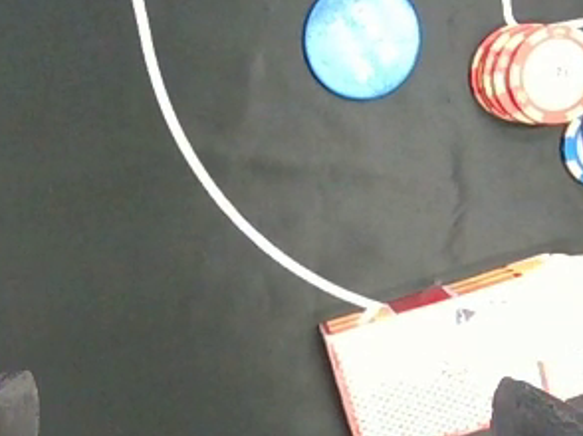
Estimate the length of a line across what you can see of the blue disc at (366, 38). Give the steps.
Actual size ≈ 4.8 cm
Edges: (304, 38), (419, 38)
Apparent size = 419 − 304 = 115 px
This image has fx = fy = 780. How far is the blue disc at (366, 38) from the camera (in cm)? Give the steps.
Depth = focal length × actual size ÷ apparent size = 780 × 4.8 ÷ 115 = 32.6 cm
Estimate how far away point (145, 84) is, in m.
0.327
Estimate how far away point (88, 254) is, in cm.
34.2
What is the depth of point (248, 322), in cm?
35.4
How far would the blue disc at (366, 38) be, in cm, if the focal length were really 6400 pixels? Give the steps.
Depth = focal length × actual size ÷ apparent size = 6400 × 4.8 ÷ 115 = 267.1 cm
